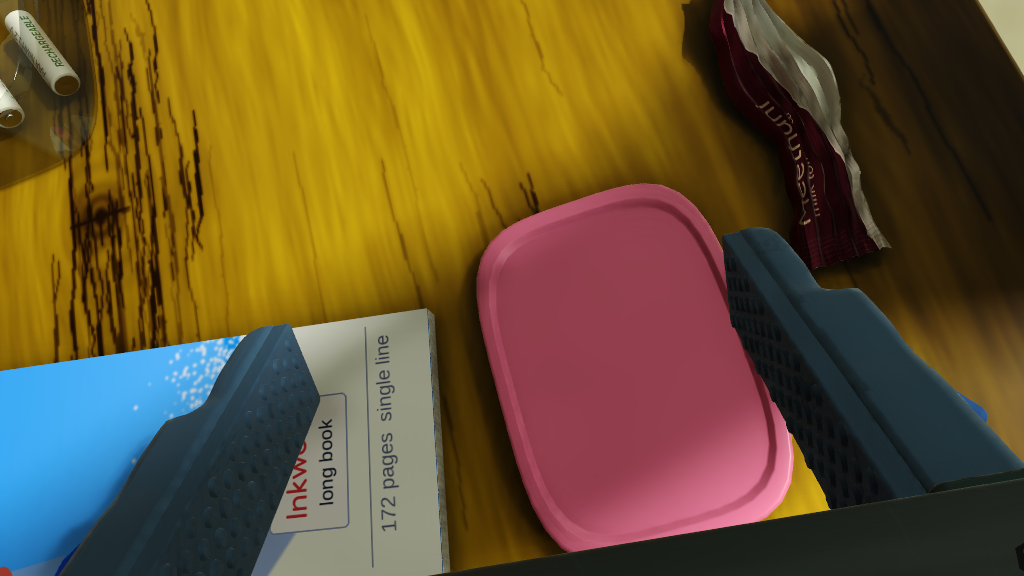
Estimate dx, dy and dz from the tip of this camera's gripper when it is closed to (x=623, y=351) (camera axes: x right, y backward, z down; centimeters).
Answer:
(3.2, -6.0, 1.1)

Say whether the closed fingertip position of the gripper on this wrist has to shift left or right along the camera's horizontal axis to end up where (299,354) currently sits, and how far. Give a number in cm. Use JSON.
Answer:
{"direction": "left", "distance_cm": 4.4}

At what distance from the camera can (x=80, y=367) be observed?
246 mm

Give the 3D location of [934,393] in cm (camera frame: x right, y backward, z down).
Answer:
(5.1, -9.0, 1.3)

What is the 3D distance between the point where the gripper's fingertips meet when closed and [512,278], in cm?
7.4

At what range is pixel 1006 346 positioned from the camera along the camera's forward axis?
200 millimetres

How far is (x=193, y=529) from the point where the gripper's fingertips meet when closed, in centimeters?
7.1

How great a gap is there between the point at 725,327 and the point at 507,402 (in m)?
0.065

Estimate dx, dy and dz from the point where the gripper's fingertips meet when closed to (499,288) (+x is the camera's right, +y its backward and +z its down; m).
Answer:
(-0.003, -0.073, -0.007)

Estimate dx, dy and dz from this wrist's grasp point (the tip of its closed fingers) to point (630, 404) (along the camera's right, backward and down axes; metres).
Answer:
(0.034, -0.055, 0.026)

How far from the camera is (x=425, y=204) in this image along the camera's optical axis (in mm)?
247

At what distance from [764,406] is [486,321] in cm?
8.2

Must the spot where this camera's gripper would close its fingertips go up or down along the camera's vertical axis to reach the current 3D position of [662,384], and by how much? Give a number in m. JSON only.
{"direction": "down", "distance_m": 0.020}

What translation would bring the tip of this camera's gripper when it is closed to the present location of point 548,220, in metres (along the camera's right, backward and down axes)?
(0.012, -0.074, -0.028)

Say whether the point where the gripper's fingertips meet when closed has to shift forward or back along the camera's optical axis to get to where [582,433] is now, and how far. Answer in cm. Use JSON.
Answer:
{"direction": "forward", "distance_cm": 5.6}

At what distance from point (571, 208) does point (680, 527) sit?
0.097m

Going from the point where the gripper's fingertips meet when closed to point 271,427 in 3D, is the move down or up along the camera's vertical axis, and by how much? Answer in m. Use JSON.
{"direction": "down", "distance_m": 0.018}

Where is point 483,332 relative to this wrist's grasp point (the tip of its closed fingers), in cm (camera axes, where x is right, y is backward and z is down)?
(-0.8, -6.8, 0.6)

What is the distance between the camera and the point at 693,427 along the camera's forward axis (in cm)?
20.3

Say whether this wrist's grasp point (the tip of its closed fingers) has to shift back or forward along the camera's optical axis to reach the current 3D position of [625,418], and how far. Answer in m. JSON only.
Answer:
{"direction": "forward", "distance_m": 0.055}
